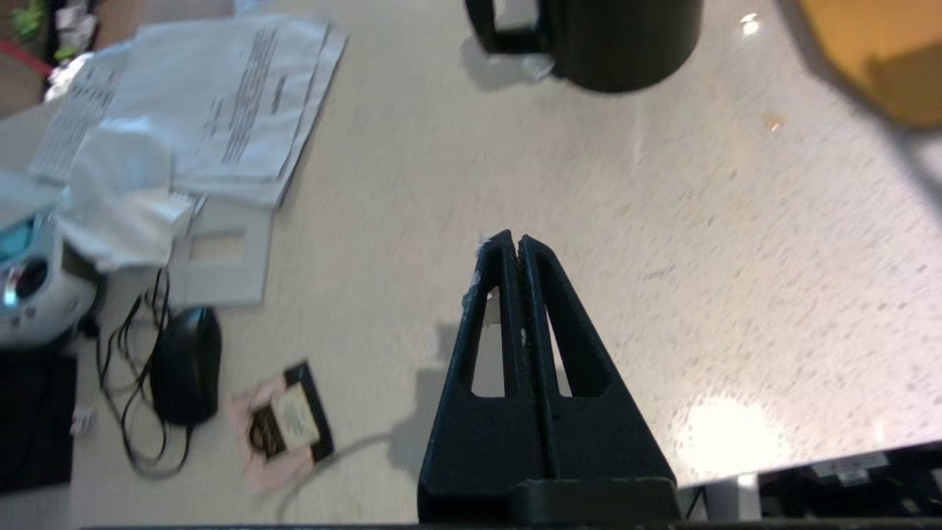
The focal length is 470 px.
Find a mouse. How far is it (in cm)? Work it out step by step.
Pixel: (188, 365)
Opposite edges: (180, 425), (188, 309)
Apparent size = √((188 - 180)² + (425 - 309)²) = 116 px
Real size ≈ 11.7 cm
Distance from the camera = focal length × real size / apparent size = 470 × 11.7 / 116 = 47.4 cm
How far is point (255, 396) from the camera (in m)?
0.46
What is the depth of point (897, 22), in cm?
37.0
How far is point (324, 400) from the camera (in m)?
0.44
